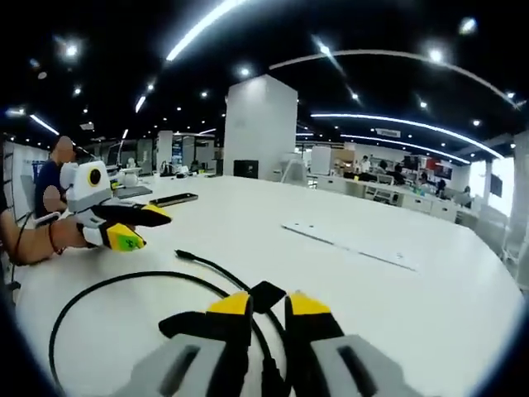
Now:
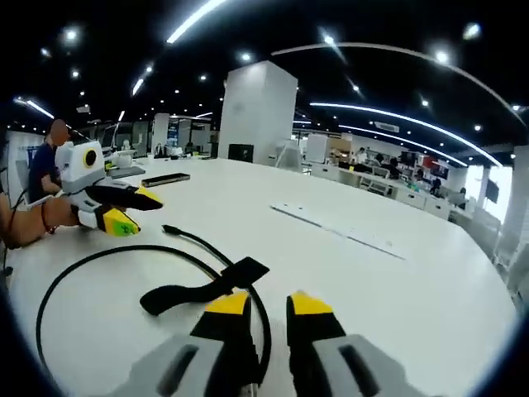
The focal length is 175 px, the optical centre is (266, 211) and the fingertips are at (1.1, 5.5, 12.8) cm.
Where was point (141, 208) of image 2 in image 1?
[149, 225]
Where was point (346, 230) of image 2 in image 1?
[358, 246]
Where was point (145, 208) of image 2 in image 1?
[153, 225]
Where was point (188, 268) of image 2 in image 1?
[205, 293]
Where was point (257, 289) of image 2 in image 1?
[275, 312]
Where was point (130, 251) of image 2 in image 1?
[144, 277]
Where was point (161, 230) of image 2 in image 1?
[174, 255]
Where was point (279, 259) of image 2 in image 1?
[294, 280]
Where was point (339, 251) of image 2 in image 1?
[350, 267]
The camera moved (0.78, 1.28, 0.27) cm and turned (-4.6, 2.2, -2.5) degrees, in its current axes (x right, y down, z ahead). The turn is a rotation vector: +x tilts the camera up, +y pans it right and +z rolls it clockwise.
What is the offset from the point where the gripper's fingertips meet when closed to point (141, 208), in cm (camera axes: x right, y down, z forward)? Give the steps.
Match in image 1: (149, 225)
Lens distortion: too large to triangulate
Estimated depth ≈ 20.7 cm
Right of the camera ≈ -18.1 cm
Down from the camera ≈ -0.4 cm
From the fingertips = (right, down, depth) - fingertips = (-18.1, -0.4, 20.7) - (1.1, 5.5, 12.8) = (-19.2, -5.9, 7.9) cm
Would closing now pinch that exact spot? no
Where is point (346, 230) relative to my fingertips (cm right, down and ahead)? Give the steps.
Match in image 1: (358, 246)
Lens distortion: too large to triangulate
Estimated depth ≈ 30.8 cm
Right of the camera ≈ 15.4 cm
Down from the camera ≈ 3.6 cm
From the fingertips = (right, down, depth) - fingertips = (15.4, 3.6, 30.8) - (1.1, 5.5, 12.8) = (14.3, -1.9, 18.0) cm
Would closing now pinch that exact spot? no
